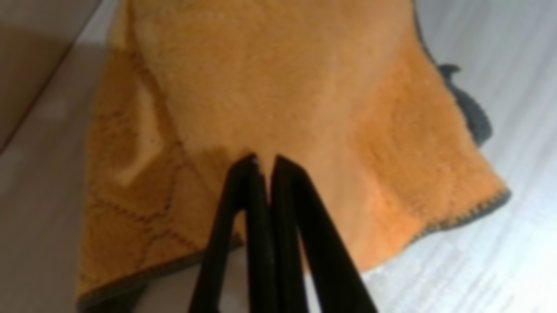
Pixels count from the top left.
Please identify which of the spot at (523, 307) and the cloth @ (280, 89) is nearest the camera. The cloth @ (280, 89)
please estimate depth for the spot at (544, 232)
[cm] 23.2 cm
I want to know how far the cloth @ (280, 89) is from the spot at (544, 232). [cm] 15.7 cm
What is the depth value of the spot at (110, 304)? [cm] 19.1 cm
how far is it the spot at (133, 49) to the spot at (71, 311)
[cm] 11.8 cm
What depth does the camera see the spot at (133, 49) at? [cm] 18.0 cm
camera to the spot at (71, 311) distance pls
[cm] 20.0 cm
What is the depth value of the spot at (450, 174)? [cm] 18.0 cm
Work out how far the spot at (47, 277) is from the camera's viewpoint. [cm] 20.0 cm
